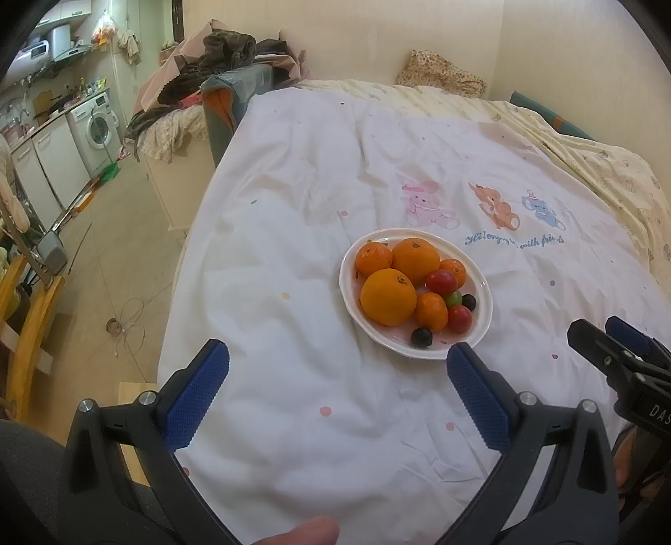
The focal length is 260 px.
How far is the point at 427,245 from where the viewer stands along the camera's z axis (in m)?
0.304

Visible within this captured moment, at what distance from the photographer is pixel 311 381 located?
22.4 centimetres

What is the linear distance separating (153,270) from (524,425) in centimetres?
120.2

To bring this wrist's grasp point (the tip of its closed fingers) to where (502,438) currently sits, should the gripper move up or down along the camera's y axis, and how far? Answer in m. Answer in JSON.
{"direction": "down", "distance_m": 0.017}

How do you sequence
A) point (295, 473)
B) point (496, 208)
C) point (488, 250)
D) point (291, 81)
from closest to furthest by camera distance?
point (295, 473) → point (488, 250) → point (496, 208) → point (291, 81)

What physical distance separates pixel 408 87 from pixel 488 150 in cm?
64.3

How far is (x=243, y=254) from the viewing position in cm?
30.5

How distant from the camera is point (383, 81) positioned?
131.8 centimetres

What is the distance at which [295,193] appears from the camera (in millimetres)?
401

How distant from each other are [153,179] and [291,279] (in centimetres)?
78.6

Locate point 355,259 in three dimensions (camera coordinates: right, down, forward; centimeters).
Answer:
(2.2, -1.2, 31.7)

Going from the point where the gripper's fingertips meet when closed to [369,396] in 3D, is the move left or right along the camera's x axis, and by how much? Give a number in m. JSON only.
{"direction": "right", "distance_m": 0.030}

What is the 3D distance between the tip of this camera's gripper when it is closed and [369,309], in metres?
0.139

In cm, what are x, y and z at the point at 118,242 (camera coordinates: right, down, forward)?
(-117.5, -14.7, 101.7)

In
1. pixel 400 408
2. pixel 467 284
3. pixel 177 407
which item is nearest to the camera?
pixel 177 407

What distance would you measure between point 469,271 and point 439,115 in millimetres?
783

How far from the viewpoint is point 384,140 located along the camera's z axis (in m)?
0.563

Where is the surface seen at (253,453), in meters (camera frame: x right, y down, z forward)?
(-0.070, 0.153, 0.166)

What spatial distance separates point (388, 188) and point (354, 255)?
0.624 feet

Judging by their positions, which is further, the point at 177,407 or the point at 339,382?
the point at 339,382

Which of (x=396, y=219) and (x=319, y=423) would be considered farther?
(x=396, y=219)

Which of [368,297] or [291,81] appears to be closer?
[368,297]

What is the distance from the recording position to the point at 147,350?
0.700 metres

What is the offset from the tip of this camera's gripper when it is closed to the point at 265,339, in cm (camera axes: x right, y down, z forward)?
(-7.0, 3.4, 11.0)

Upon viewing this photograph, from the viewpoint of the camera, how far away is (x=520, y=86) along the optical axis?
1.078m

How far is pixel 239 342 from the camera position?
23.3cm

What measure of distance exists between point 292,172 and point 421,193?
241 millimetres
